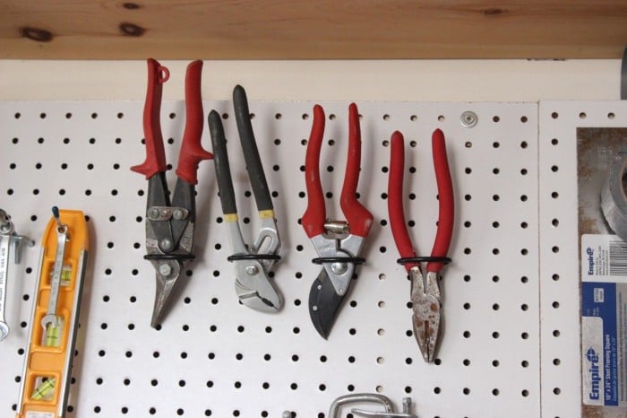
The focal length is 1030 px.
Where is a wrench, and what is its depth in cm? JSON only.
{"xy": [55, 274], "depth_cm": 100.0}
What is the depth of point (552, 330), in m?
0.99
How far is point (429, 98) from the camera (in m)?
1.07
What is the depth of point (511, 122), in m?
1.04
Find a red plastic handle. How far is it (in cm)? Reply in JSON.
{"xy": [444, 201], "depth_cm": 97.9}
